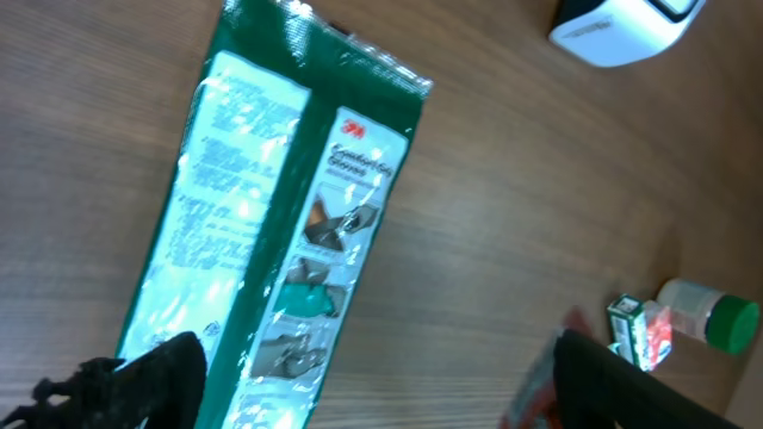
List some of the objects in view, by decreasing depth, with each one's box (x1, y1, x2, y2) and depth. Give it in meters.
1. small green box: [607, 294, 650, 371]; 0.440 m
2. bottle with green cap: [657, 279, 759, 354]; 0.438 m
3. white plastic device: [550, 0, 706, 67]; 0.292 m
4. green glove package: [118, 0, 432, 429]; 0.223 m

